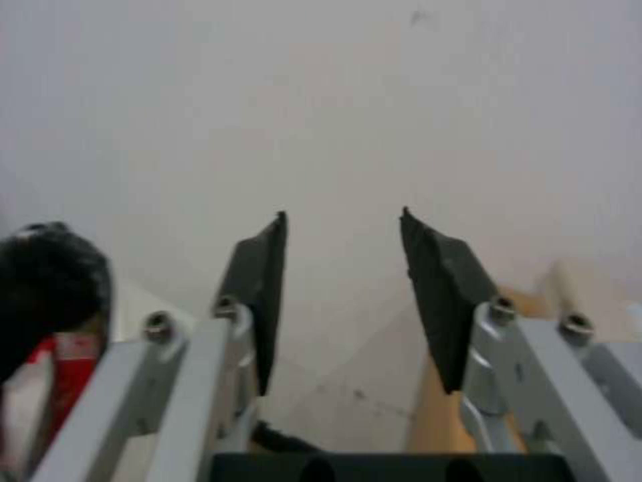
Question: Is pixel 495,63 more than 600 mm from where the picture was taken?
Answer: Nope

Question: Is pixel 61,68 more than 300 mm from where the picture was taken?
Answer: Yep

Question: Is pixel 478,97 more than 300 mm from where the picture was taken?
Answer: Yep

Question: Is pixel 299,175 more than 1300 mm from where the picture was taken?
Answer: Nope

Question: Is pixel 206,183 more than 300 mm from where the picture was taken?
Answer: Yep

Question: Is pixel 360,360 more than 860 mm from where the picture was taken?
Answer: Nope

